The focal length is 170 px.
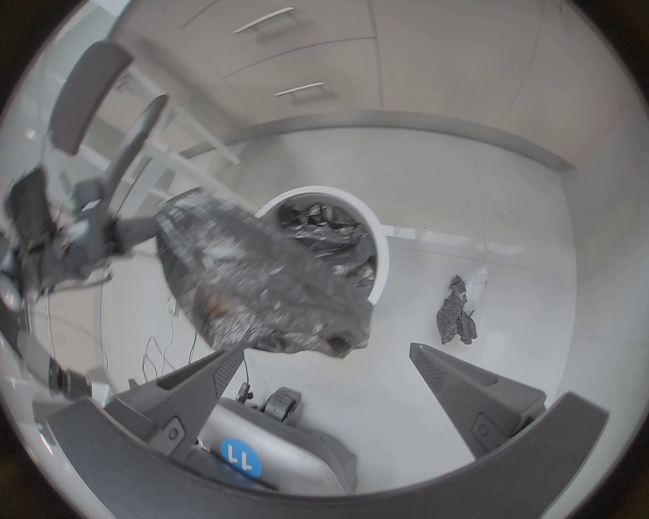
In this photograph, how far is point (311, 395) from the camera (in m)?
0.433

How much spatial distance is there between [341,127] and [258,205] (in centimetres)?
43.8

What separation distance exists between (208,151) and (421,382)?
4.557 feet

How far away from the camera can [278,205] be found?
27.6 cm

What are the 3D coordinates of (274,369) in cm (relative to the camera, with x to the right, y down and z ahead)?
(-15.3, 33.9, 47.6)

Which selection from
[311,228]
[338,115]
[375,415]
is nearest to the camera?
[311,228]

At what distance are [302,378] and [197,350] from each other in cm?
47.7

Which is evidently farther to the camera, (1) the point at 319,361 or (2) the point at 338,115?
(2) the point at 338,115

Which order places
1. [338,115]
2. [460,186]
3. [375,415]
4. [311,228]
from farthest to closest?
[338,115]
[460,186]
[375,415]
[311,228]

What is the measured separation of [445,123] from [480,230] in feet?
1.250

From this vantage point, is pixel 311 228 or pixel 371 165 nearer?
pixel 311 228

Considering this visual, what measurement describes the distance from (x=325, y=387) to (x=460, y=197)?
2.221 ft

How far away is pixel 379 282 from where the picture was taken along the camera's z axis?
213 mm

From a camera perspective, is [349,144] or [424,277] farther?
[349,144]

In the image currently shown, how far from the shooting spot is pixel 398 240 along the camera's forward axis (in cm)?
45.2

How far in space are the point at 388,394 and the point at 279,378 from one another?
32.2 cm

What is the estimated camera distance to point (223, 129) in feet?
1.866

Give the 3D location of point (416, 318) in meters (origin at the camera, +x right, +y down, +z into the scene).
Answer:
(0.237, 0.152, 0.403)

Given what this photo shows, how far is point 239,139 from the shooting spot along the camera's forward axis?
2.303ft

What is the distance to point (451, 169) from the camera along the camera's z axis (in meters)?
0.438

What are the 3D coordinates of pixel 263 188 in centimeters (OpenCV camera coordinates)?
(-22.8, -26.6, 61.0)

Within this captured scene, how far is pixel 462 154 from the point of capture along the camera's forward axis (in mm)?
433

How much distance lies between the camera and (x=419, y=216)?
44.6 centimetres
